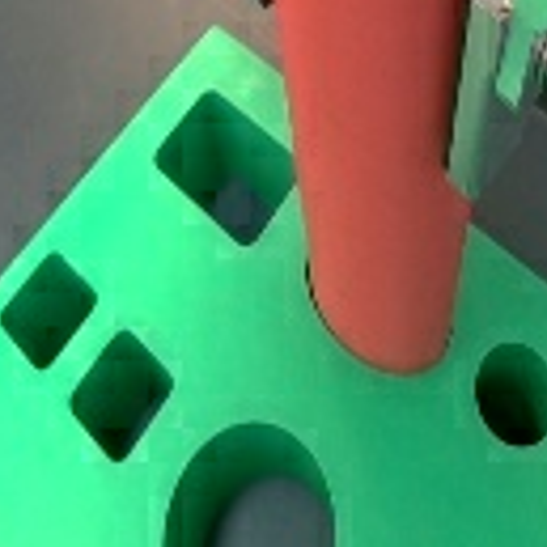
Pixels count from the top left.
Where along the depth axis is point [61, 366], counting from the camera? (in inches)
9.5 inches
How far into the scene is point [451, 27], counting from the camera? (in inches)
4.6 inches
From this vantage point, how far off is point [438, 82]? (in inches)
4.9 inches
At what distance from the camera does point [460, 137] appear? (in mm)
126 millimeters
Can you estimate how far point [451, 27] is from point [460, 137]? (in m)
0.017 meters
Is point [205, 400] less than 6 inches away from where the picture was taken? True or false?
false
